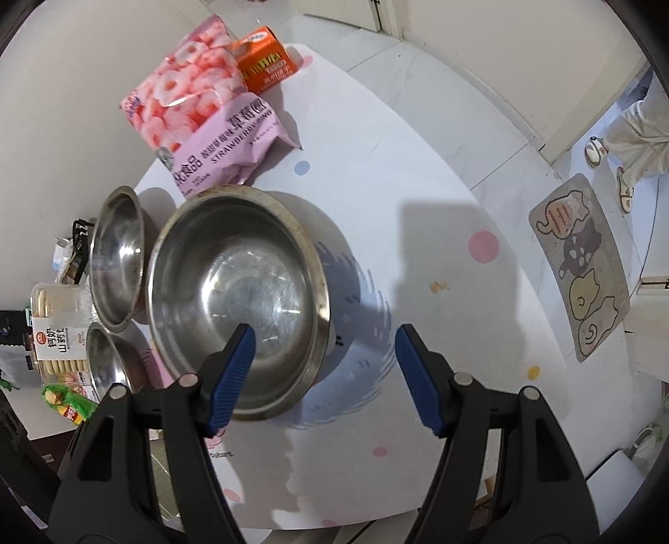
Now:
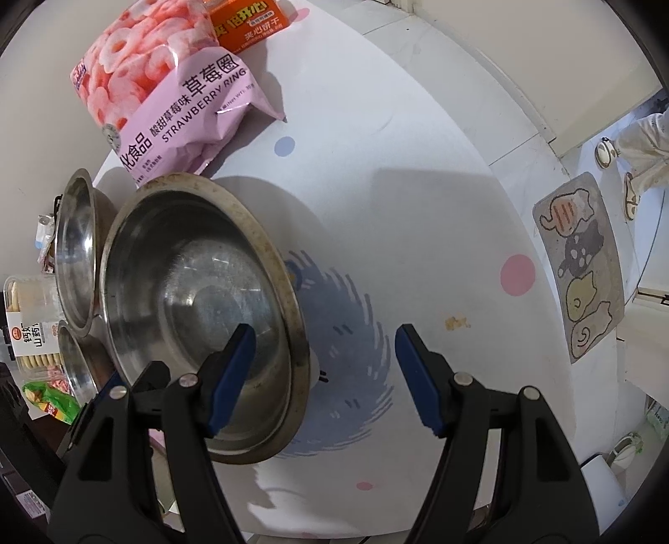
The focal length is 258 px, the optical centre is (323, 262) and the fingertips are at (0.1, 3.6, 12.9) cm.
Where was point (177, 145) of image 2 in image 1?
[223, 166]
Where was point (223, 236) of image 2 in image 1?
[258, 235]
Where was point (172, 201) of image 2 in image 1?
[220, 206]
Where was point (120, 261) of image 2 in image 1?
[168, 258]
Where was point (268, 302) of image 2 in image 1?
[294, 284]
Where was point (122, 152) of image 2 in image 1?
[175, 170]
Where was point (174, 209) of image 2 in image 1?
[221, 213]
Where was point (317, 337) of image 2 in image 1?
[334, 307]
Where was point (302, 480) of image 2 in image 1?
[322, 452]
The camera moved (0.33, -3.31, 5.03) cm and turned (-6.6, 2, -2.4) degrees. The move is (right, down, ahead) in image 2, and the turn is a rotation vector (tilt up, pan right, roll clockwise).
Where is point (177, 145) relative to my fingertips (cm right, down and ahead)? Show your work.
Same point in image 1: (223, 166)
Lens distortion: too large to triangulate
Depth by eye ≈ 12.4 cm
Right of the camera ≈ -8.7 cm
Down from the camera ≈ -7.0 cm
From the fingertips = (right, down, depth) - fingertips = (-8.7, -7.0, 12.4) - (0.1, 3.6, 12.9) = (-8.8, -10.6, -0.5) cm
Between the fingers? no
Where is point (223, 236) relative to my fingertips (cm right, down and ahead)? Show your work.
Same point in image 1: (258, 235)
Lens distortion: small
Without the rotation = (258, 235) rotated by (6.6, -2, 2.4) degrees = (249, 201)
Parallax in y = 201 - 236 = -35 px
Pixels from centre = 201 - 262 = -61 px
Depth = (focal length × move down - pixels from centre × move ahead) / parallax = (258 × (-3.31) - (-61) × 5.03) / (-35) = (-853.98 - (-306.83)) / (-35) = -547.15 / (-35) = 15.6 cm
Right of the camera ≈ -6.4 cm
Down from the camera ≈ -1.7 cm
From the fingertips = (right, down, depth) - fingertips = (-6.4, -1.7, 15.6) - (0.1, 3.6, 12.9) = (-6.5, -5.3, 2.7) cm
Between the fingers? no
